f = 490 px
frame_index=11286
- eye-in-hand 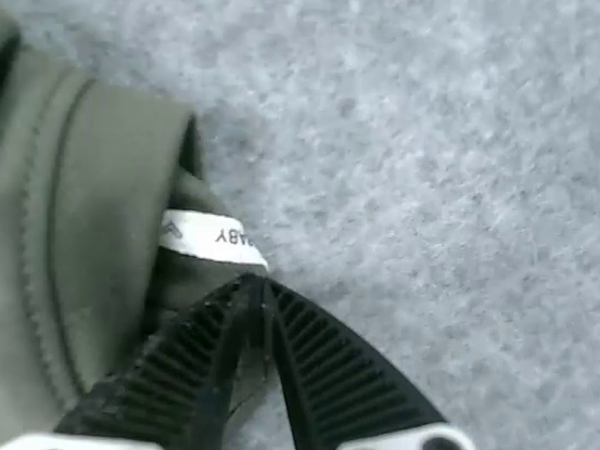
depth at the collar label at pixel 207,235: 11.0 cm
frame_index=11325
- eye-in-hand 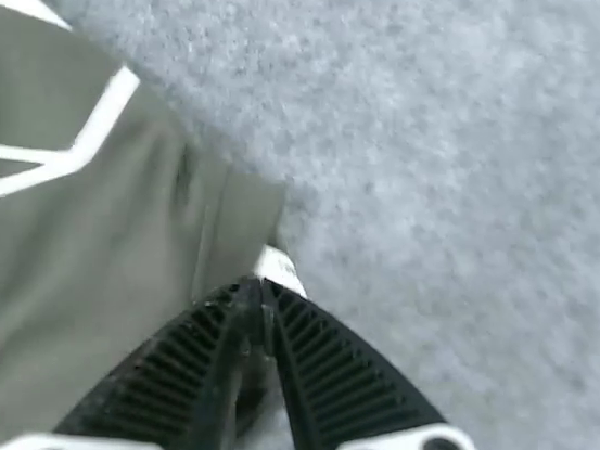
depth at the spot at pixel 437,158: 17.2 cm
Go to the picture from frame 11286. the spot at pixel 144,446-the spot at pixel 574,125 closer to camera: the spot at pixel 144,446
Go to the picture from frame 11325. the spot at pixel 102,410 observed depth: 8.5 cm
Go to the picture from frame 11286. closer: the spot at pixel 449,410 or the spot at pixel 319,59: the spot at pixel 319,59
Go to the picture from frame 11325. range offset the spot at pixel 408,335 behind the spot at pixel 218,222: 3.8 cm
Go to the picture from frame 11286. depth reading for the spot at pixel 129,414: 8.4 cm
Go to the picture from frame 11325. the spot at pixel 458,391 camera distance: 19.9 cm
